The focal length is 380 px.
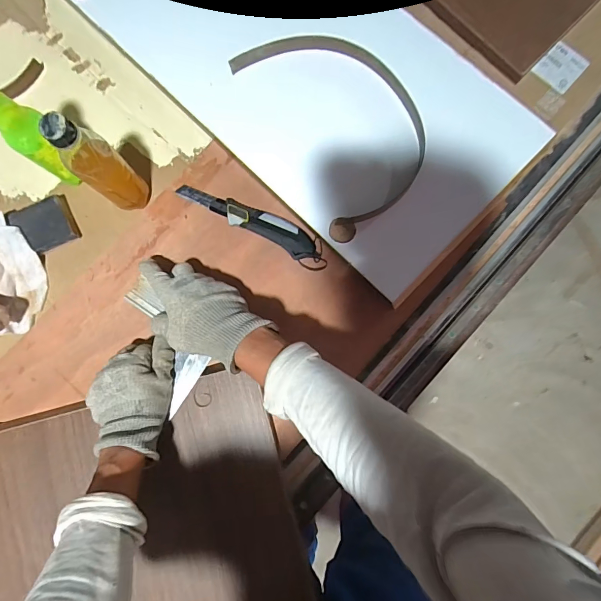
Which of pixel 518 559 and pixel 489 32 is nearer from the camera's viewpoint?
pixel 518 559

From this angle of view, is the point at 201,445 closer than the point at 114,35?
Yes

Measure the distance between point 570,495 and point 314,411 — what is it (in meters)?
1.21

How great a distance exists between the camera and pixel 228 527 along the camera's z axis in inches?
18.00

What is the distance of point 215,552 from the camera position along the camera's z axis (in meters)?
0.46

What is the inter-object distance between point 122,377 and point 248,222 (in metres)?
0.25

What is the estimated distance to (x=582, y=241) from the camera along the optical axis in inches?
46.10

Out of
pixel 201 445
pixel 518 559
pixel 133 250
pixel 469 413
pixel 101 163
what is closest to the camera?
pixel 518 559

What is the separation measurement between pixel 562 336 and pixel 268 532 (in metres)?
1.12

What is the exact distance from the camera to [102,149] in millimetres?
422

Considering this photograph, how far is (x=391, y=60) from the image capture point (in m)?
0.52

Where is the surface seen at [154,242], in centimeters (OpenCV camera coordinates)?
(-20.1, -7.9, 52.2)

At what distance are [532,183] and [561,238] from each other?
2.571 ft

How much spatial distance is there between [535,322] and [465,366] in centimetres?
26.1

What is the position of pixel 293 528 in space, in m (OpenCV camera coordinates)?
(-0.009, 0.271, 0.451)

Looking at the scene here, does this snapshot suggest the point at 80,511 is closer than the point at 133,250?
Yes

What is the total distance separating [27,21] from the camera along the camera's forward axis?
22.50 inches

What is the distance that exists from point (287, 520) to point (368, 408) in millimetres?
227

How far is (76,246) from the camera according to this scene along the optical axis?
0.55m

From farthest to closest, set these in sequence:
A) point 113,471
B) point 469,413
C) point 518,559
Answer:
1. point 469,413
2. point 113,471
3. point 518,559

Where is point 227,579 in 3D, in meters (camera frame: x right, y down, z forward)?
(-0.088, 0.334, 0.454)

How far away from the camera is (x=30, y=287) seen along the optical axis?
1.737 ft

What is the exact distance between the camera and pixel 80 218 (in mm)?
546
